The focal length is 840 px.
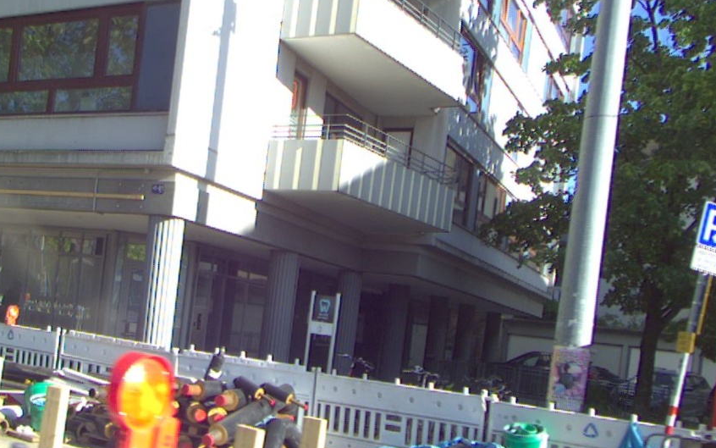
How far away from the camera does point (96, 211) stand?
1399 cm

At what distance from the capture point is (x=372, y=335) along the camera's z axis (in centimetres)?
2934

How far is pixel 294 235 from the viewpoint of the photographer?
17544mm

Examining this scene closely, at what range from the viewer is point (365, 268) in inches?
829

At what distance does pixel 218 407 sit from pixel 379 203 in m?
8.40

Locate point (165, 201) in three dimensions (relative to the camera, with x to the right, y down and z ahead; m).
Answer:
(-3.12, -0.37, 13.43)

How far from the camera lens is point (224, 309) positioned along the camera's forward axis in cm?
1907

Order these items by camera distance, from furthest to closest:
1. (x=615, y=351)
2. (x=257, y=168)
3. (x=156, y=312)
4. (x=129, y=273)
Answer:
(x=615, y=351) > (x=129, y=273) > (x=257, y=168) > (x=156, y=312)

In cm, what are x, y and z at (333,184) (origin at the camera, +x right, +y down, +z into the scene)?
(-48, -68, 1546)

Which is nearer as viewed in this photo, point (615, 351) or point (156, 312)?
point (156, 312)

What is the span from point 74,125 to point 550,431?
9300 mm

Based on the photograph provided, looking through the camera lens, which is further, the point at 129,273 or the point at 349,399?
the point at 129,273

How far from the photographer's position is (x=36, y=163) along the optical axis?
14241mm

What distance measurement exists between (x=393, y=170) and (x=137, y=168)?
5478 millimetres

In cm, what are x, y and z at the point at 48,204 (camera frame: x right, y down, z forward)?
(-549, -39, 1436)

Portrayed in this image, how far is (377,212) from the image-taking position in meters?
17.6

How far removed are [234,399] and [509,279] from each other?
65.9 ft

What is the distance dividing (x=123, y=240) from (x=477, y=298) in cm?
1350

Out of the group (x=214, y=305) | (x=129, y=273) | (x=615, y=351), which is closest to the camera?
(x=129, y=273)

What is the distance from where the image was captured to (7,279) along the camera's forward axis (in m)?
18.1

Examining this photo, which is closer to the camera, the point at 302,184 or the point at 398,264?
the point at 302,184

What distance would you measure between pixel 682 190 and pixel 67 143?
1266 cm

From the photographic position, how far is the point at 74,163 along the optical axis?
45.7 feet
